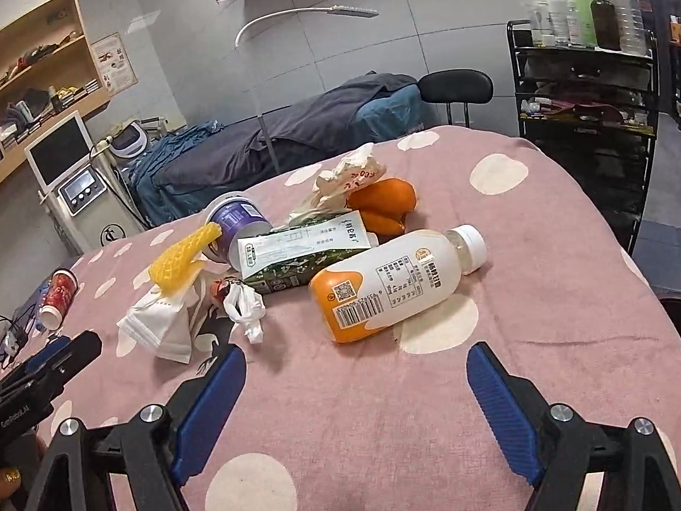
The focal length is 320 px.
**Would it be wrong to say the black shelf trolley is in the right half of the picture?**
No.

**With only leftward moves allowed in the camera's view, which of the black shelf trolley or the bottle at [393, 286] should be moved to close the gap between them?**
The black shelf trolley.

